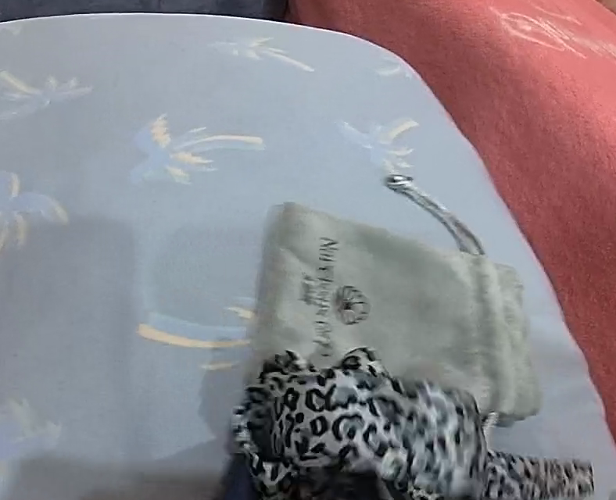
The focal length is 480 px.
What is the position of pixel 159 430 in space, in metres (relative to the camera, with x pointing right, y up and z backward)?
(-0.040, -0.047, -0.118)

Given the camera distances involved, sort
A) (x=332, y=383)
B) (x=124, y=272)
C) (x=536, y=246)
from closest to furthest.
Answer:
(x=332, y=383), (x=124, y=272), (x=536, y=246)

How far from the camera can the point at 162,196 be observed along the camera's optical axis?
169mm

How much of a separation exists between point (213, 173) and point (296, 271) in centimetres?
5.3

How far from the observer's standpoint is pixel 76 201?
0.517 ft

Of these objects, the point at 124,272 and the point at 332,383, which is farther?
the point at 124,272

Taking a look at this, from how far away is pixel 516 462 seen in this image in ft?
0.42

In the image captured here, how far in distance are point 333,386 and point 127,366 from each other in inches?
2.43

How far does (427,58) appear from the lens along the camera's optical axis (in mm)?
373

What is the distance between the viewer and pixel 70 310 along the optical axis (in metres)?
0.13

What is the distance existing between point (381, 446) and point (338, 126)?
165 millimetres

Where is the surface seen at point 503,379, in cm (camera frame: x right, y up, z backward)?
(6.5, -4.1, -14.6)

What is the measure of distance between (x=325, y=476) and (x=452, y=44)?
0.35 m

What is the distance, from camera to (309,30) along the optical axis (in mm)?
294

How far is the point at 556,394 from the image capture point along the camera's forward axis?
0.542ft

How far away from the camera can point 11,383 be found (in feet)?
0.37

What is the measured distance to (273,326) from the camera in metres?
0.15

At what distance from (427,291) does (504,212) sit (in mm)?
85

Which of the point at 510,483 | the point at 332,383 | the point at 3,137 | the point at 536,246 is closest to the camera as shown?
the point at 332,383

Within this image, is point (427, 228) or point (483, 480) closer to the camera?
point (483, 480)

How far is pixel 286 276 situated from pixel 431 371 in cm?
5.7

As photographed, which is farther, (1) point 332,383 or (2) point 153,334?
(2) point 153,334

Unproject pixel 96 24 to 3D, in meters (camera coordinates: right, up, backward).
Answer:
(-0.119, 0.136, -0.238)
